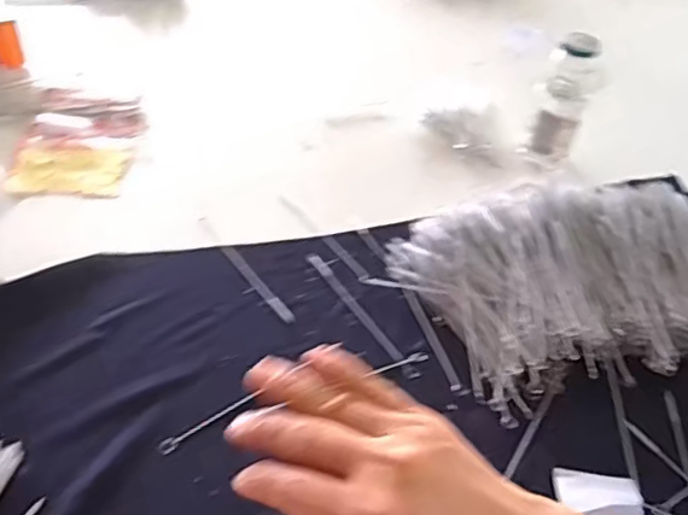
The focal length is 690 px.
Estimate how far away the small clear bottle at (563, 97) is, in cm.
83.8
